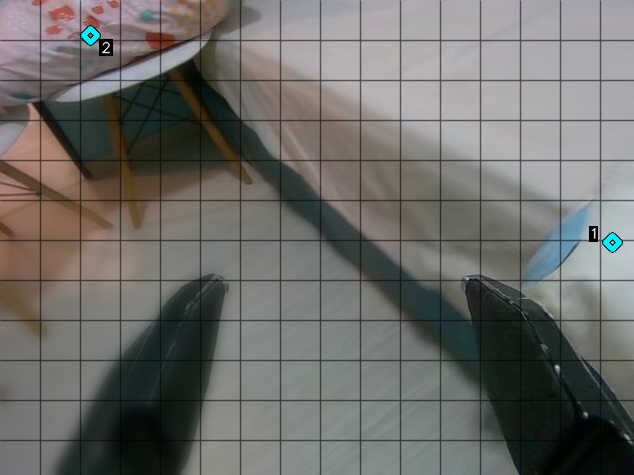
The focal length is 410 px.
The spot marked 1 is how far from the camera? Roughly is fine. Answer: Approx. 28 cm
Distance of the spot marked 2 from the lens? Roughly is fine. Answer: Approx. 84 cm
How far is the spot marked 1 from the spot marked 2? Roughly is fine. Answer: Approx. 99 cm
